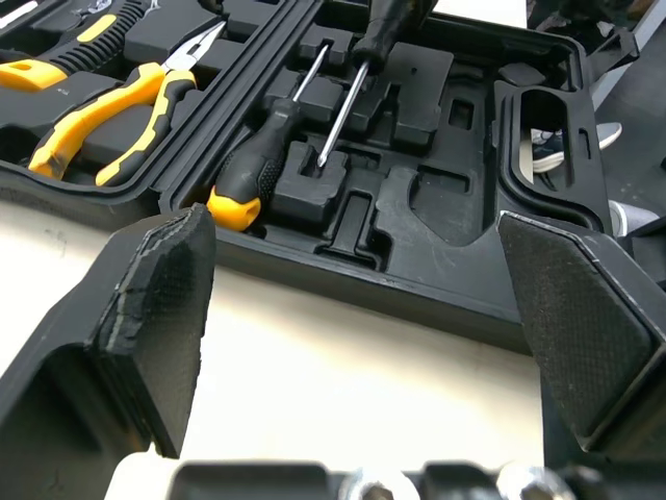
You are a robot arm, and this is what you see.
### Work out whether the surface at (375, 98) or the surface at (190, 281) is the more distant one.
Of the surface at (375, 98) and the surface at (190, 281), the one farther from the camera is the surface at (375, 98).

### Looking at this photo, what's the depth of the surface at (584, 405)? I need it in centimeters.
The surface at (584, 405) sits 7.0 cm from the camera.

### I need the actual distance from the surface at (81, 49) to the surface at (190, 281), not the on-screen one. I need it in centimeters.
Going straight from the surface at (81, 49) to the surface at (190, 281) covers 23.0 cm.

### What's the depth to the surface at (81, 49)? I need it in centimeters.
The z-distance from the camera to the surface at (81, 49) is 23.3 cm.

